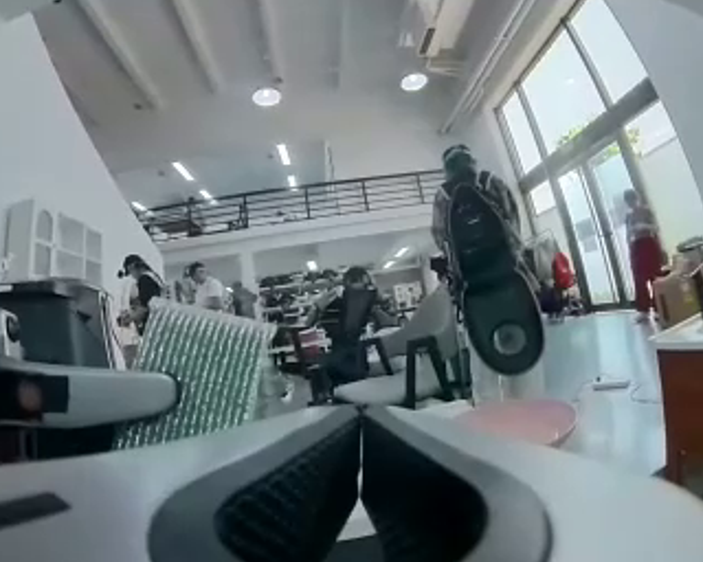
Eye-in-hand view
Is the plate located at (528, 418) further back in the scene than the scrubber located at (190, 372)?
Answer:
Yes
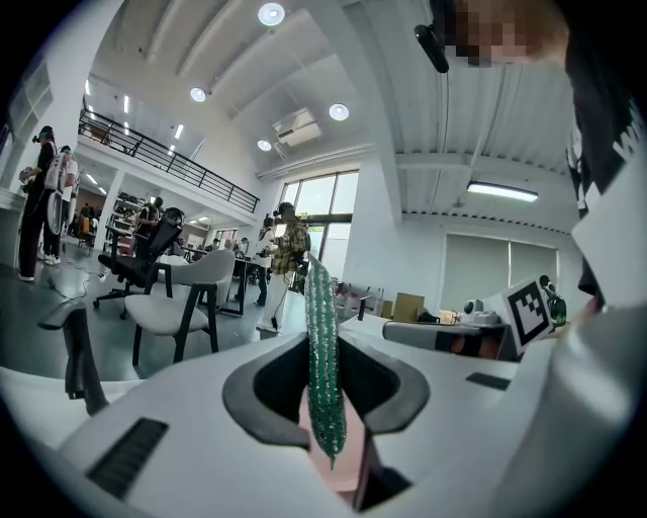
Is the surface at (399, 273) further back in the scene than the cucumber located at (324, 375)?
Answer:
Yes
